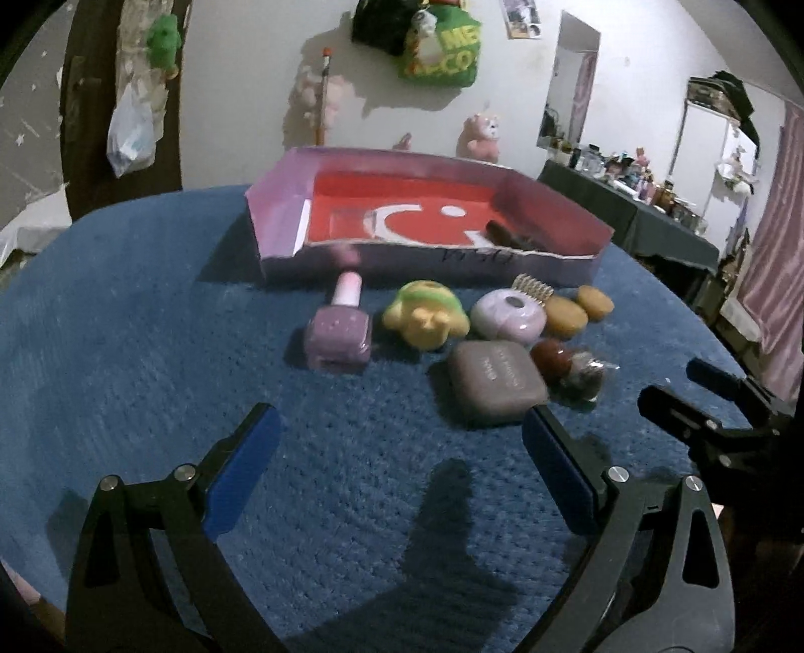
- the purple nail polish bottle span across (meters): 0.03
- nearer of the purple nail polish bottle and the blue cloth: blue cloth
